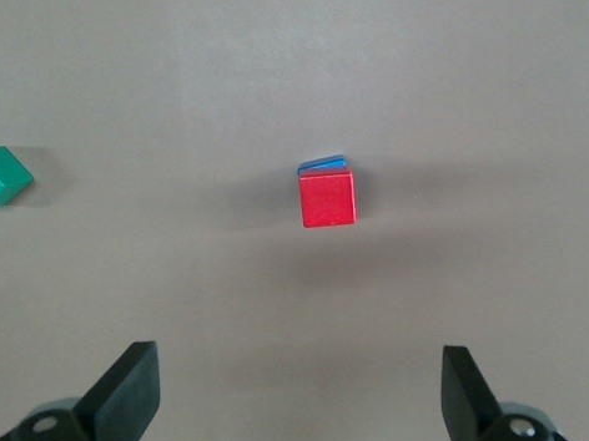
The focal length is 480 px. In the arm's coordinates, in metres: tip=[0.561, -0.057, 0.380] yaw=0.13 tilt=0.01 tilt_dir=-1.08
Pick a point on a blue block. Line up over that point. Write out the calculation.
Blue block: pixel (331, 162)
Spot straight below the gripper: (320, 204)
Gap right in the picture ≈ 0.012 m
Gap up in the picture ≈ 0.035 m
Picture right, in the arm's axes = (cos(yaw), sin(yaw)) = (cos(0.13), sin(0.13)) = (0.992, 0.130)
Picture up, in the arm's axes = (-sin(yaw), cos(yaw)) = (-0.130, 0.992)
Move = gap right × picture right + gap up × picture up = 0.012 × (0.992, 0.130) + 0.035 × (-0.130, 0.992) = (0.007, 0.036) m
New position = tip + move = (0.561, -0.057) + (0.007, 0.036) = (0.568, -0.021) m
Distance to move = √(0.007² + 0.036²) = 0.037 m
Already lined up (within 0.02 m)? 0.037 ≥ 0.02, so no
